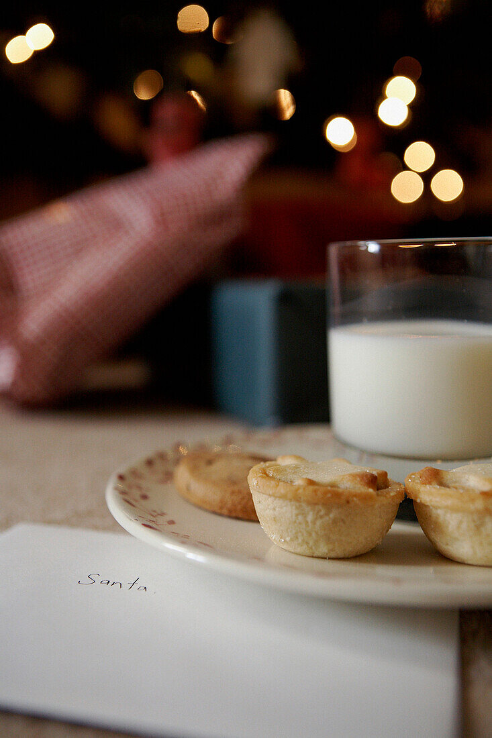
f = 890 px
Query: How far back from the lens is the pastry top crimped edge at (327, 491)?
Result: Approximately 321 millimetres.
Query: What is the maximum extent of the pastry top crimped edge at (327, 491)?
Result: Approximately 59 millimetres.
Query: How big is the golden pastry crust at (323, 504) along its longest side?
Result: Approximately 53 millimetres.
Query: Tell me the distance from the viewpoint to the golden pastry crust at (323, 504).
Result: Approximately 321 millimetres.
